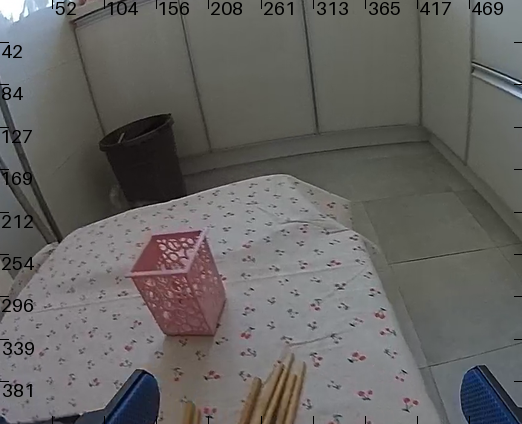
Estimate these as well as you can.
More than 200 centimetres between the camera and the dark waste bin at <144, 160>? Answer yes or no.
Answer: No
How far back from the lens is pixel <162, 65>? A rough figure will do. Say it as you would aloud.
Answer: One hundred twenty-three centimetres
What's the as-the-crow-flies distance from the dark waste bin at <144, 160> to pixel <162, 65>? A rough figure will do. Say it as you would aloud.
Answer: Thirty-eight centimetres
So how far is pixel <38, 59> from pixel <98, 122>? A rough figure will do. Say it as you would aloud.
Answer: Forty-one centimetres
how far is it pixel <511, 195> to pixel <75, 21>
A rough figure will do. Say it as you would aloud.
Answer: One hundred forty-nine centimetres
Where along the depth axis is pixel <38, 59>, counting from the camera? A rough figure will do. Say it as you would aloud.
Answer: Ninety-four centimetres
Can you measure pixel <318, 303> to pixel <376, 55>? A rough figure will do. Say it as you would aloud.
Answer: One hundred eight centimetres
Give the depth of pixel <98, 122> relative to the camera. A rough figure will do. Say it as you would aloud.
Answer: One hundred thirty-one centimetres
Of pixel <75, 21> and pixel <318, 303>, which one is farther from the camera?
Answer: Pixel <75, 21>
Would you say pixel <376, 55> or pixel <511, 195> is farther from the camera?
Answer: Pixel <376, 55>
